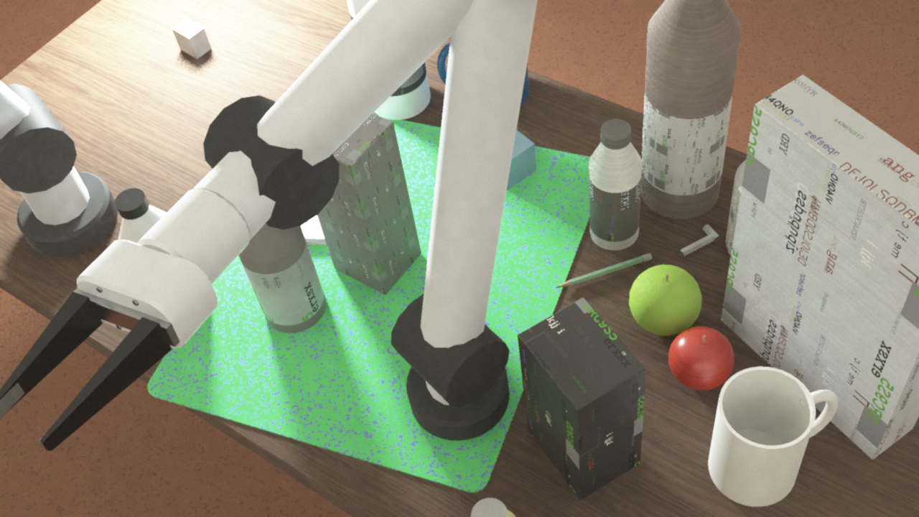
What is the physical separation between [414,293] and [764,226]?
1.279 ft

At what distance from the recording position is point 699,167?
43.76 inches

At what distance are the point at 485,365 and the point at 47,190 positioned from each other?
55.4 centimetres

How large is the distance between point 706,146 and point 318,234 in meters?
0.437

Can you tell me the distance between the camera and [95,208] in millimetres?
1231

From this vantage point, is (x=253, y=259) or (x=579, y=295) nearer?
(x=253, y=259)

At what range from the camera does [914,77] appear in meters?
2.129

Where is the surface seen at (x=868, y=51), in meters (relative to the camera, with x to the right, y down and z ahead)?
(0.844, -0.427, 2.189)

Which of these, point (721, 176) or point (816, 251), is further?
point (721, 176)

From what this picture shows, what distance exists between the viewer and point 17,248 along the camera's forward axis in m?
1.253

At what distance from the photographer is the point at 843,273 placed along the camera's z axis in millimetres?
867

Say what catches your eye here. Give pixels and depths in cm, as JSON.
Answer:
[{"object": "hex key", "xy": [701, 242], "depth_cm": 114.3}, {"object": "box", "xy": [831, 260], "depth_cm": 87.1}]

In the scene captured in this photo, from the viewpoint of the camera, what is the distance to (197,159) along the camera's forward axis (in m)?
1.313

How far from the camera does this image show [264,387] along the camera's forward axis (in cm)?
109.4

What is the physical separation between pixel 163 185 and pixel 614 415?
0.668m

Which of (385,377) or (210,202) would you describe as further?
(385,377)

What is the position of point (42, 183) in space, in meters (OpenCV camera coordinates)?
(-0.453, -0.081, 1.151)

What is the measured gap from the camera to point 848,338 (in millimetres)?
908
